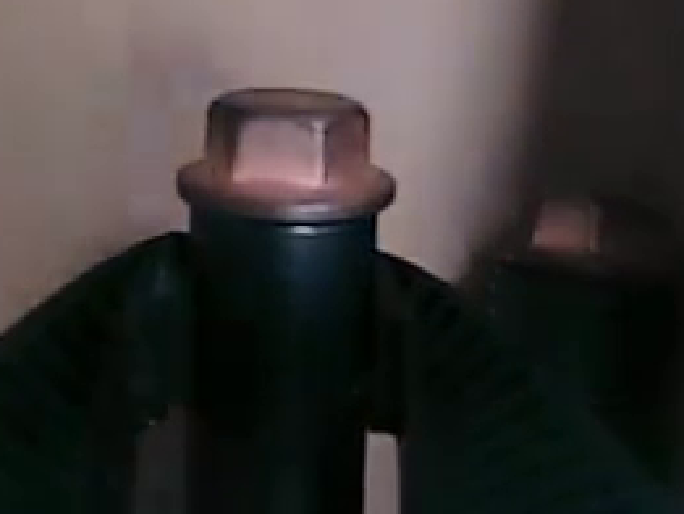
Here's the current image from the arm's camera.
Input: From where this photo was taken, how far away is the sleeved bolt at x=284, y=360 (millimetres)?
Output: About 121 millimetres.
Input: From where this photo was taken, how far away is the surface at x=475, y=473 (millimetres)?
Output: About 98 millimetres.
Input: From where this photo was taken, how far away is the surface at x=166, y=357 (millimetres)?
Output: About 122 millimetres.
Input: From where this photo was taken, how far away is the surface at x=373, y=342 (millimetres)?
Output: About 128 millimetres.
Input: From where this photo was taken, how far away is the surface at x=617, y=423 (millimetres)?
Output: About 135 millimetres.
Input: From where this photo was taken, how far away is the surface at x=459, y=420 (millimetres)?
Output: About 105 millimetres.
